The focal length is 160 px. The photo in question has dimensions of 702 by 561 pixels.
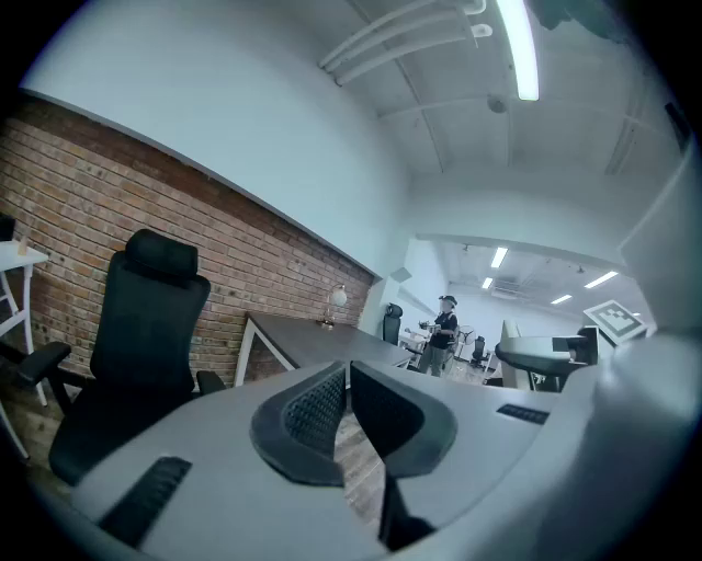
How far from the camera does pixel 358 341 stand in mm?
1236

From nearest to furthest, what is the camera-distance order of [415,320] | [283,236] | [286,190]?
[286,190] → [283,236] → [415,320]

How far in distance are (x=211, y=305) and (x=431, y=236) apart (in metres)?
2.319

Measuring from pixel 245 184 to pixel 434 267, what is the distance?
426.4 cm

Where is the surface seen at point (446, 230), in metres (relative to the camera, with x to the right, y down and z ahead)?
(1.212, -0.609, 1.769)

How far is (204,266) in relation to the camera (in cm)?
75.5

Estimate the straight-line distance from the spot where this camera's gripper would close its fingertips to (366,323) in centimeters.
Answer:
195.5

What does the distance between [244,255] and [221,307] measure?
1.137 ft

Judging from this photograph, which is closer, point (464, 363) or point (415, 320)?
point (415, 320)

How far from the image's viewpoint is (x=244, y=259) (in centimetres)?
92.2

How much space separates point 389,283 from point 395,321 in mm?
517

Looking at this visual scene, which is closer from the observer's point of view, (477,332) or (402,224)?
(402,224)

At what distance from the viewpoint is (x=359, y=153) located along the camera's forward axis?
1.284m

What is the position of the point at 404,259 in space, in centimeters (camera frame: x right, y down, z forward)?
(69.9, -26.6, 192.5)

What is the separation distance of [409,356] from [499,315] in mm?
6183

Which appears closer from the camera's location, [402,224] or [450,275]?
[402,224]

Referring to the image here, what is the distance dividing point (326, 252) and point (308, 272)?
0.795 ft

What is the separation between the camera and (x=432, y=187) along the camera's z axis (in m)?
1.988

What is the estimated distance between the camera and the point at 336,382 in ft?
0.302

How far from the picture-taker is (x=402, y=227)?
2064 millimetres

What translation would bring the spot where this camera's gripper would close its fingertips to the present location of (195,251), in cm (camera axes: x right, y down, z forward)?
(-69.6, -18.9, 48.8)

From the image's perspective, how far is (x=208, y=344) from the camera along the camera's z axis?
0.816 m

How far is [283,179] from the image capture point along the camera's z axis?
869mm

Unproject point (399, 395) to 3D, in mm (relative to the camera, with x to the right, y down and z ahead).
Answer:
(25, 54, 67)

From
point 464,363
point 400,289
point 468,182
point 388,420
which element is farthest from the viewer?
point 464,363

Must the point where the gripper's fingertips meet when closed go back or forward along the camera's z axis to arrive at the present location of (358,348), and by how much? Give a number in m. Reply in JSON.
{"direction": "forward", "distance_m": 0.930}

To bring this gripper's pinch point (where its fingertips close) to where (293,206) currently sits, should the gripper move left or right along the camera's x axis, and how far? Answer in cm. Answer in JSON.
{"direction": "left", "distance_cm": 34.0}
